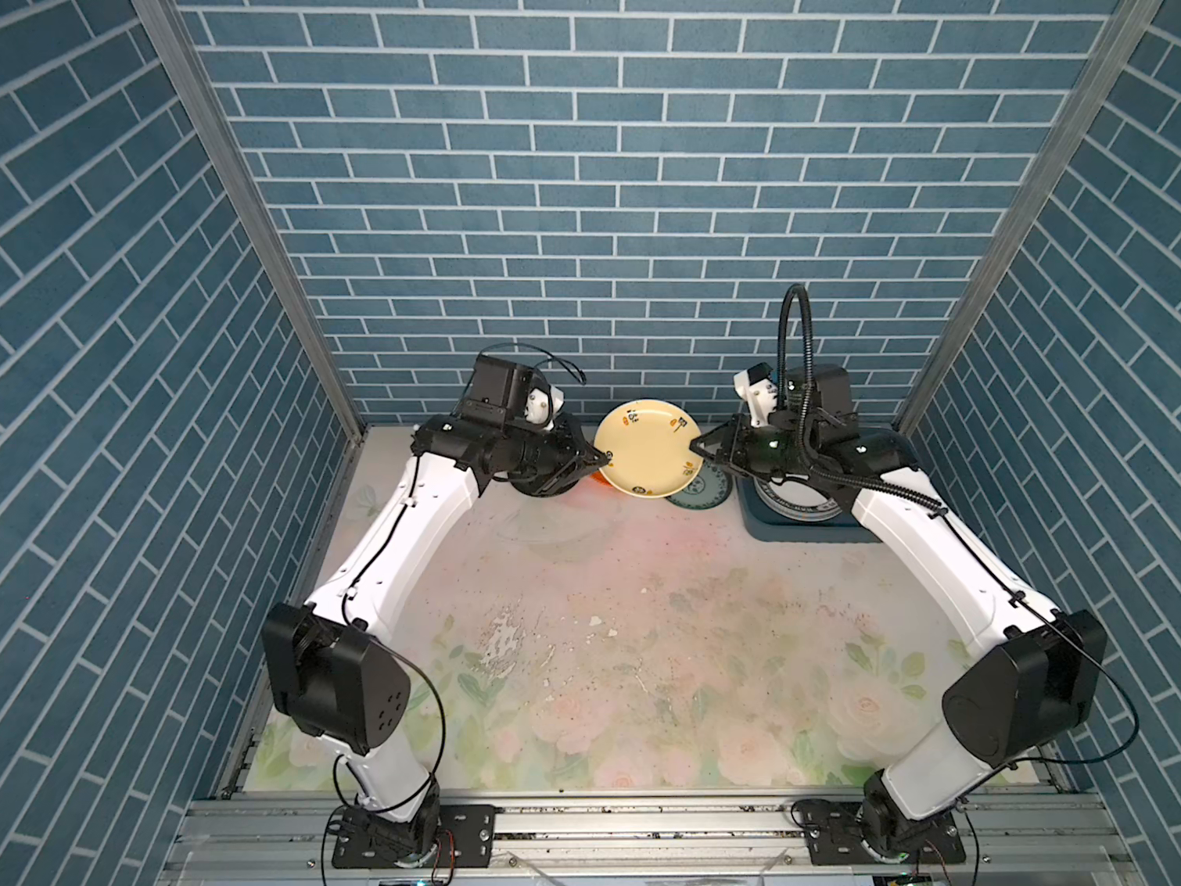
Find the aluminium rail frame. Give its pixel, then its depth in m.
(1074, 872), 0.728 m
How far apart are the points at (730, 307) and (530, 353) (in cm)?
39.4
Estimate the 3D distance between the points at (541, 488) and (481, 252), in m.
0.48
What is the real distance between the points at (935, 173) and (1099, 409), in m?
0.42
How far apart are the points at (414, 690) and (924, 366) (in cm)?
112.4
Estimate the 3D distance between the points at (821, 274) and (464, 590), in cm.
83.2
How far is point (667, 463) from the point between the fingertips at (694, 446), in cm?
4.4
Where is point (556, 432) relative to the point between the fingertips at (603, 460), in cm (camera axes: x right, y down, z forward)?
-5.8, -3.2, -7.7
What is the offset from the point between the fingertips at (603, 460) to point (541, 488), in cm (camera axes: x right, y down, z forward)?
-7.9, 3.8, -5.7
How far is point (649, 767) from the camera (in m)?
0.81
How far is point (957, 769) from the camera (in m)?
0.54
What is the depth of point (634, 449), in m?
0.81
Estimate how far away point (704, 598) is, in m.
0.98
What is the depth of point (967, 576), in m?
0.49
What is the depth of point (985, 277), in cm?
99.2
